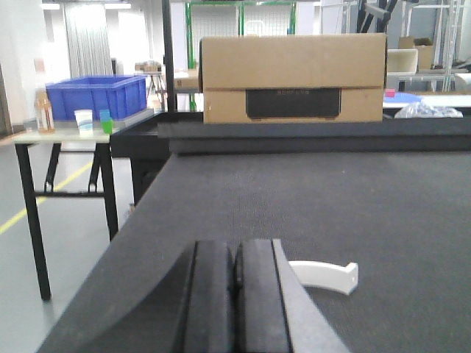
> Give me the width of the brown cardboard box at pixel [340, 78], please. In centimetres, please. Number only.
21.0
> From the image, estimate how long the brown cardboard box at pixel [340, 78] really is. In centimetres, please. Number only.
45.4
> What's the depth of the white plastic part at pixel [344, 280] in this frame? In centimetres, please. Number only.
38.7
